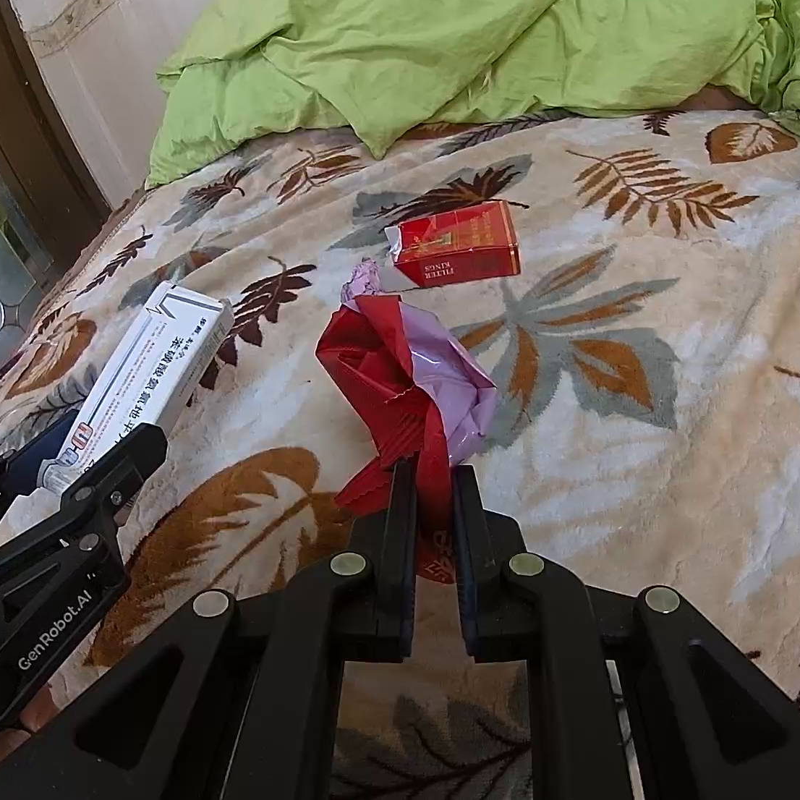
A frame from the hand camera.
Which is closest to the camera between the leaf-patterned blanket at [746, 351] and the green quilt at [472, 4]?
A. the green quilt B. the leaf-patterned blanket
B
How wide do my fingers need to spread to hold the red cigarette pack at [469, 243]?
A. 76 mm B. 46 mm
A
